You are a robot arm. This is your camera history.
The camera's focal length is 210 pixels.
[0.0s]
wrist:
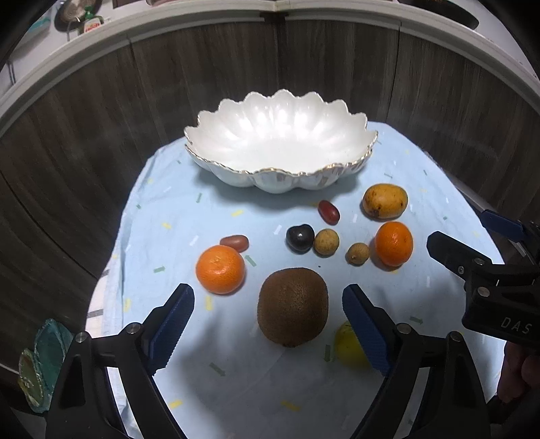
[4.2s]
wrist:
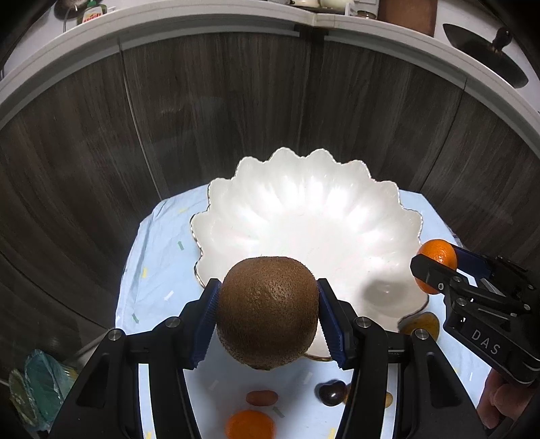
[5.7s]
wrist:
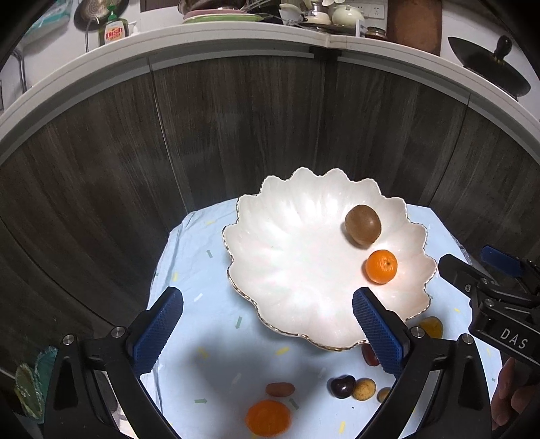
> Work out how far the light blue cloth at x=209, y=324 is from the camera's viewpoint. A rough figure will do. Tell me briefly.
Depth: 229 millimetres.
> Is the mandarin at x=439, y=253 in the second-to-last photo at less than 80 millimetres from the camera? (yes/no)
no
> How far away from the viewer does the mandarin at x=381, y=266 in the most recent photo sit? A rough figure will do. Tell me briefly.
Around 244 millimetres.
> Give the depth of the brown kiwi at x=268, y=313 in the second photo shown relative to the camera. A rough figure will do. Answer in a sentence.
The brown kiwi at x=268, y=313 in the second photo shown sits about 82 millimetres away.
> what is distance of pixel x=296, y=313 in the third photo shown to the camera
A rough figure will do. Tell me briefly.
Depth: 233 millimetres.
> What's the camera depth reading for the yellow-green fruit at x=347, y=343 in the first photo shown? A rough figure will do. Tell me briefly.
Around 124 millimetres.
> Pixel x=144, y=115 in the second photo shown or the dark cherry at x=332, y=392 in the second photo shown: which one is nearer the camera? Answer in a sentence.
That would be the dark cherry at x=332, y=392 in the second photo shown.
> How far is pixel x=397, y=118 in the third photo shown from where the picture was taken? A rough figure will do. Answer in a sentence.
It's about 363 millimetres away.
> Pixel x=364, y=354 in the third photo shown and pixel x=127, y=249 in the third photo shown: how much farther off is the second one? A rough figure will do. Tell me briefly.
About 198 millimetres further away.
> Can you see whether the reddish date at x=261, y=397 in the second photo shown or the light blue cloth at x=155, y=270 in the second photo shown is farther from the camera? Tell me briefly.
Probably the light blue cloth.
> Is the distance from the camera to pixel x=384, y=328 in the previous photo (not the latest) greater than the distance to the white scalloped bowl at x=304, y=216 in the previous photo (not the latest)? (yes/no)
no
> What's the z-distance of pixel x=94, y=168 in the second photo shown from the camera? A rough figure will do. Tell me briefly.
Somewhere near 252 millimetres.
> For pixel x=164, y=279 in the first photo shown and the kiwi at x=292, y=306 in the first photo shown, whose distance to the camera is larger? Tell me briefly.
Pixel x=164, y=279 in the first photo shown, I'd say.
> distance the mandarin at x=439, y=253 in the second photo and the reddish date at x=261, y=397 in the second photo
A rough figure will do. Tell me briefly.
Approximately 200 millimetres.
